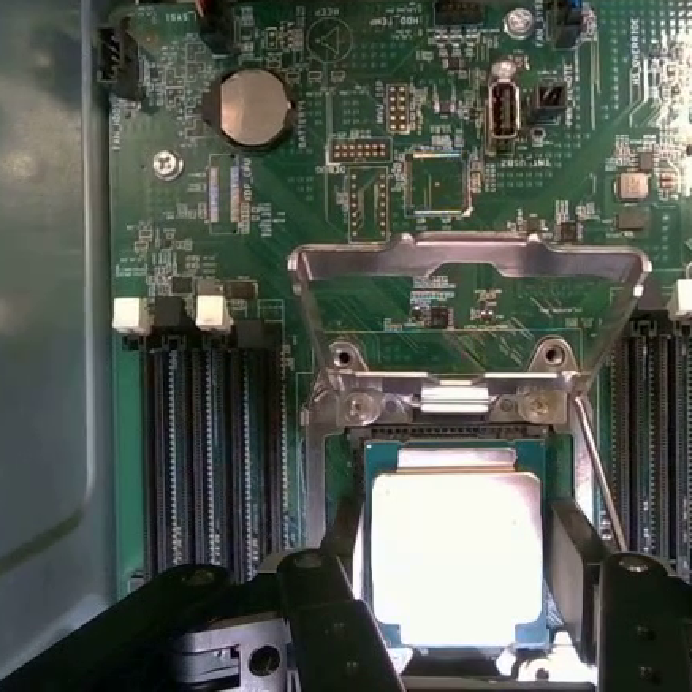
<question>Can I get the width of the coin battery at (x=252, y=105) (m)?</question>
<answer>Around 0.023 meters</answer>
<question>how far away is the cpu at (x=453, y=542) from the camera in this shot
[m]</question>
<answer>Around 0.139 meters</answer>
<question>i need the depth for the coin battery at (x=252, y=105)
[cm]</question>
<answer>Around 16.4 centimeters</answer>
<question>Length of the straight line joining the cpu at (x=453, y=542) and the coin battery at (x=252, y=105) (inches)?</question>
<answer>Around 4.8 inches</answer>
